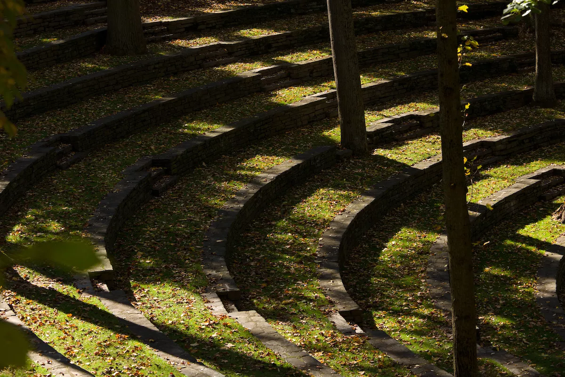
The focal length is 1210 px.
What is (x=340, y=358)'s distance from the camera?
1391 cm

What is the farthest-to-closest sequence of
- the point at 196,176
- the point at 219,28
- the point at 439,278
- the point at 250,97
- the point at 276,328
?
1. the point at 219,28
2. the point at 250,97
3. the point at 196,176
4. the point at 439,278
5. the point at 276,328

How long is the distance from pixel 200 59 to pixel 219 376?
2306cm

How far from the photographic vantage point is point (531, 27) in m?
42.7

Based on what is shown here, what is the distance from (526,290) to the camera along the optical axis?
65.6 feet

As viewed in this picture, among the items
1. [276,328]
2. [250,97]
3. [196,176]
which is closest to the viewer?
[276,328]

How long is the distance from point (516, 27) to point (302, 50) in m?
9.38

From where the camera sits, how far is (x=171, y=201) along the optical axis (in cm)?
2237

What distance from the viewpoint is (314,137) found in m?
29.1

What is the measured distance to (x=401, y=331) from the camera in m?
17.1

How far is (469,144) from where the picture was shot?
2911cm

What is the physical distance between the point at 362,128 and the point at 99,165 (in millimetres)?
7247

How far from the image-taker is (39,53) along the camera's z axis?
2958 centimetres

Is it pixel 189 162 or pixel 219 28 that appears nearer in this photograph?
pixel 189 162

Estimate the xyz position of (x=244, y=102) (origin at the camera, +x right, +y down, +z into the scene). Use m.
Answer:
(-0.98, -2.19, 30.89)

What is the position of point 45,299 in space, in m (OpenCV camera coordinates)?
(-2.75, 1.29, 14.10)

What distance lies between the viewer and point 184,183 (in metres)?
23.8

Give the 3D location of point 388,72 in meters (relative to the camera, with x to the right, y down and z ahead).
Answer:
(3.13, -3.41, 35.78)

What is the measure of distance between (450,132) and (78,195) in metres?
10.2

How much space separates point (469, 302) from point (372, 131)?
16917 mm

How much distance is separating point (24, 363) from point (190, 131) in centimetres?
2354

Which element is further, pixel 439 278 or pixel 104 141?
pixel 104 141

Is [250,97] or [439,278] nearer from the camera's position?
[439,278]
